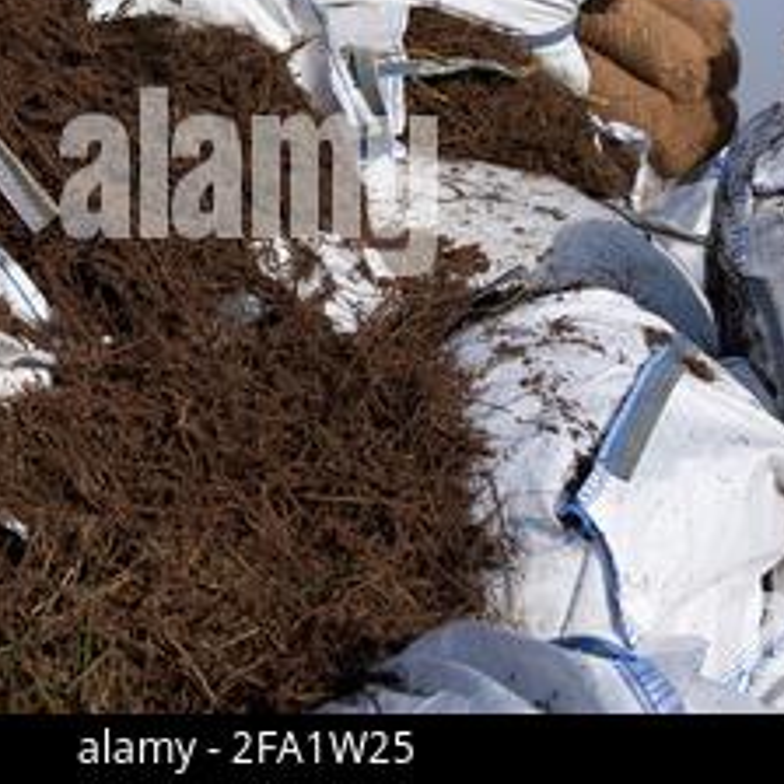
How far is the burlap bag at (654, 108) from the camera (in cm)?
407.0
